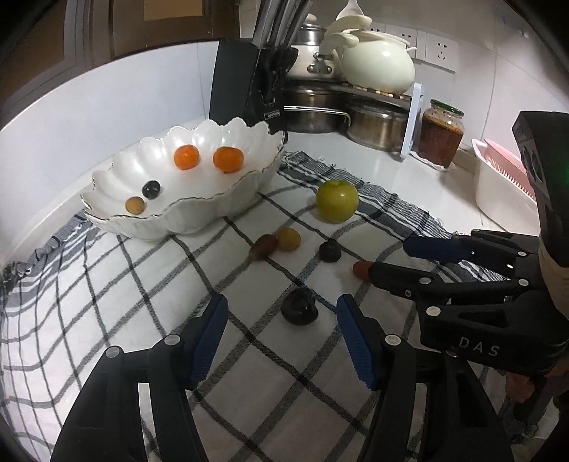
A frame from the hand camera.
From the camera, how far is the point at (x=281, y=180) in cm?
31 centimeters
Which is farther out, the point at (x=271, y=198) or the point at (x=229, y=211)?
The point at (x=271, y=198)
From the camera's point of view, is the point at (x=148, y=267) or the point at (x=375, y=100) farther away?
The point at (x=375, y=100)
So how far is the point at (x=271, y=198) from the point at (x=281, y=180) in cm?
5 centimeters
Is it the point at (x=372, y=204) or the point at (x=222, y=198) that's closer to the camera?
The point at (x=222, y=198)
